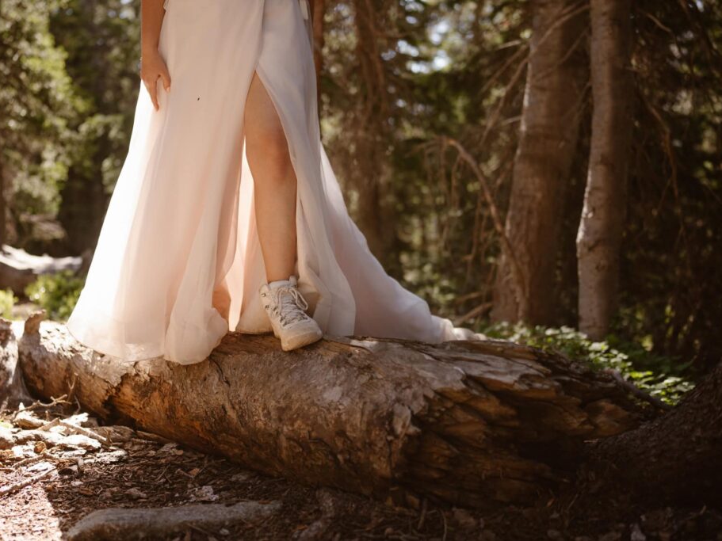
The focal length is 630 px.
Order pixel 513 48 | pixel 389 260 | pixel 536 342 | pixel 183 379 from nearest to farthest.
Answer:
pixel 183 379
pixel 536 342
pixel 513 48
pixel 389 260

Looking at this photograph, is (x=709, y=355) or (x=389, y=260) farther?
(x=389, y=260)

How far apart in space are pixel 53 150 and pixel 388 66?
10785 millimetres

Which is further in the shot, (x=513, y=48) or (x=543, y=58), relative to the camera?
(x=513, y=48)

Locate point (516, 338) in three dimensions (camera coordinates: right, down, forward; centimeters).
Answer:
(133, 59, 541)

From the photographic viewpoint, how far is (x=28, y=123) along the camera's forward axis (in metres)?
13.7

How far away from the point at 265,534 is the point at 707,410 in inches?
62.3

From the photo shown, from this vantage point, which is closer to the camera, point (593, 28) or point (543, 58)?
point (593, 28)

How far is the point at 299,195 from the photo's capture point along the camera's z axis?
2.93m

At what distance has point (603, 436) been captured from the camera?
2298 mm

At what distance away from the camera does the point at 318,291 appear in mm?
2934

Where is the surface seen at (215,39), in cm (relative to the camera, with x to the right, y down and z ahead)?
(-69, -110, 296)

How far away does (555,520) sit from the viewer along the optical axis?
2.16 m

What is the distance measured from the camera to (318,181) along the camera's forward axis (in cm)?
300

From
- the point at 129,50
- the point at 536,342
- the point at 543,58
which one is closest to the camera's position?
the point at 536,342

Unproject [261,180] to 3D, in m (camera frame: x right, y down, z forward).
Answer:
(-0.46, -0.41, 2.89)

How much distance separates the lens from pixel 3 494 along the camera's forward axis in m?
2.65

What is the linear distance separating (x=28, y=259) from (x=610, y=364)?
11.5 metres

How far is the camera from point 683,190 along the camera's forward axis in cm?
766

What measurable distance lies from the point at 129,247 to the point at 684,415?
249 cm

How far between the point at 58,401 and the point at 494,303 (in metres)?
5.28

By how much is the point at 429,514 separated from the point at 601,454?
67cm

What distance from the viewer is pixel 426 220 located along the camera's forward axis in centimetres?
1416
